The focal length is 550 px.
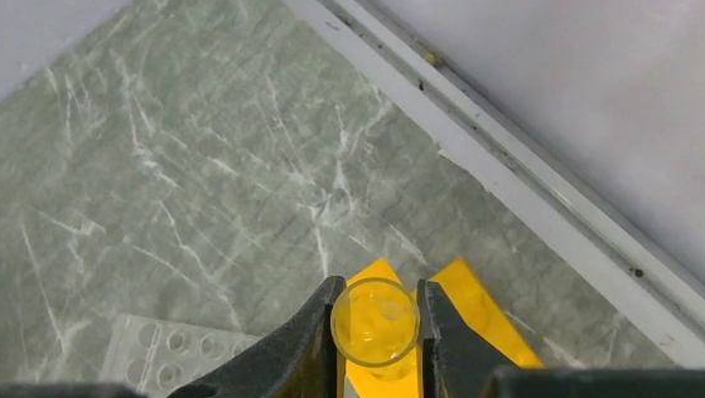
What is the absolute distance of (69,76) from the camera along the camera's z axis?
43.5 centimetres

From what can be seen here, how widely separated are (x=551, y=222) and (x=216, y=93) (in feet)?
0.799

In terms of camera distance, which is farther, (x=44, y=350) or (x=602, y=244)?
(x=44, y=350)

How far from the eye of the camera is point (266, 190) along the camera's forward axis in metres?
0.358

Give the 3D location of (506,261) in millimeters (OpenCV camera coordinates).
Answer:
(88, 36, 304)

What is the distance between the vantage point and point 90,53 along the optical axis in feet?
1.438

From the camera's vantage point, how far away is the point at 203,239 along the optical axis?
35.5 cm

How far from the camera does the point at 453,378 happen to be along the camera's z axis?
0.262ft

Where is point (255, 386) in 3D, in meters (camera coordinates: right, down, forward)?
(-0.014, 0.027, 0.080)

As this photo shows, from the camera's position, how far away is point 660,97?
0.237 m

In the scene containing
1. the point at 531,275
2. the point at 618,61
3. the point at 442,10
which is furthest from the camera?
the point at 442,10

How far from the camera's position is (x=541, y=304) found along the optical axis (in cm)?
29.0

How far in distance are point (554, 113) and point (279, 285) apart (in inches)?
7.69

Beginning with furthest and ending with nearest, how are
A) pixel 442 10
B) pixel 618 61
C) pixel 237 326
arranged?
pixel 442 10 → pixel 237 326 → pixel 618 61

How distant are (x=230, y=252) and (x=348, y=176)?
0.087 meters

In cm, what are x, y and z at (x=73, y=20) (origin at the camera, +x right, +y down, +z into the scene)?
(-20.6, -13.2, 43.5)

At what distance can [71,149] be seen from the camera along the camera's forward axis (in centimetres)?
40.7

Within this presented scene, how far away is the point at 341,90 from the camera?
374 mm

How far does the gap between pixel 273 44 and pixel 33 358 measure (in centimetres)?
25.6

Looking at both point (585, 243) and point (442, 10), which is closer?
point (585, 243)

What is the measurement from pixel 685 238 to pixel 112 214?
0.358 meters

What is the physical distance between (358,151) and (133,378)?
19.2 cm
